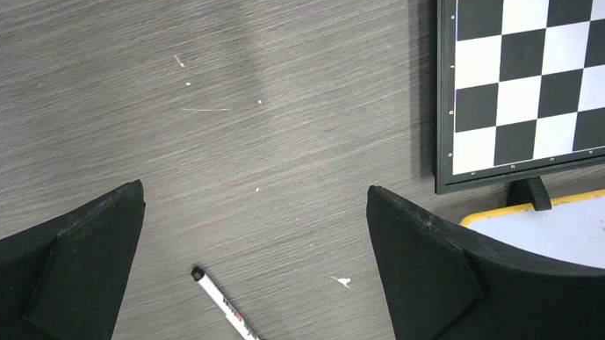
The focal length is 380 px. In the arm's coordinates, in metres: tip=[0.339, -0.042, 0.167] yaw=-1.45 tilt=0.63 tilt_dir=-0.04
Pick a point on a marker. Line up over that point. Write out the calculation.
Marker: at (241, 328)
Going straight down, the gripper lands at: (233, 120)
Gap right in the picture ≈ 0.004 m
Gap up in the picture ≈ -0.192 m
Picture right, in the arm's axes = (cos(yaw), sin(yaw)) = (cos(-1.45), sin(-1.45)) = (0.121, -0.993)
Picture up, in the arm's axes = (-sin(yaw), cos(yaw)) = (0.993, 0.121)
Move = gap right × picture right + gap up × picture up = 0.004 × (0.121, -0.993) + (-0.192) × (0.993, 0.121) = (-0.190, -0.027) m
Goal = tip + move = (0.339, -0.042) + (-0.190, -0.027) = (0.149, -0.069) m
Length of the move = √((-0.190)² + (-0.027)²) = 0.192 m
Lined up before the move (within 0.02 m)? 0.192 ≥ 0.02, so no
